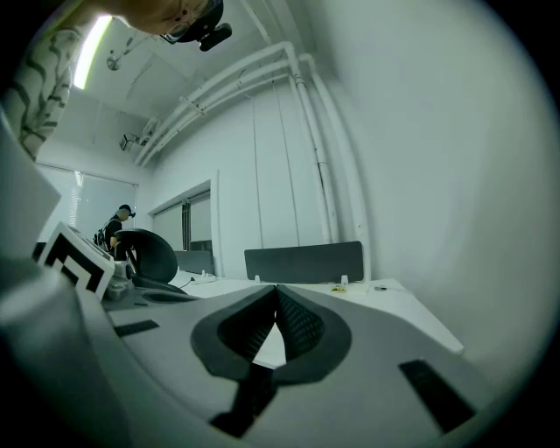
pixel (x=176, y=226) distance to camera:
177.6cm.
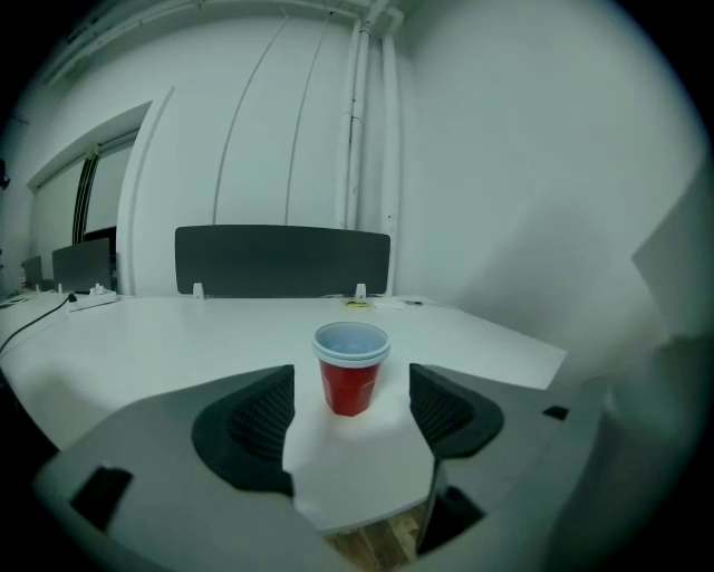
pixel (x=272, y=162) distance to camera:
55.6cm.
